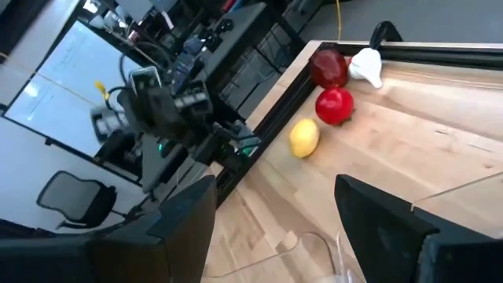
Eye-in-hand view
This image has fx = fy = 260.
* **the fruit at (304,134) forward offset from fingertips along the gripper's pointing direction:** 36 cm
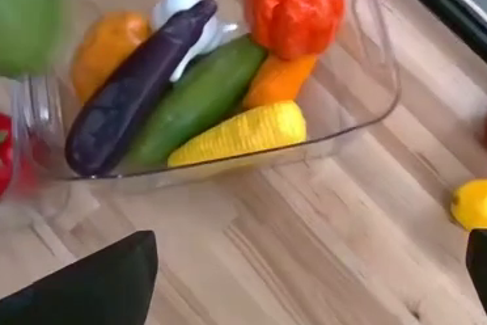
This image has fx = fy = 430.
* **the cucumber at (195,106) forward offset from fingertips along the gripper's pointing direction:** 25 cm
